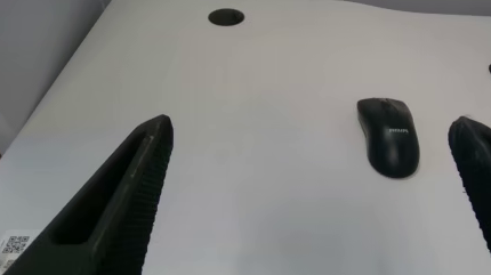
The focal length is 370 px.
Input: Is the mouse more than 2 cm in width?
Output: yep
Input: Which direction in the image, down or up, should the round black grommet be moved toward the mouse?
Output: down
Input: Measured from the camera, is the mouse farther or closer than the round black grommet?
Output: closer
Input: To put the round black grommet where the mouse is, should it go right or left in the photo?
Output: right
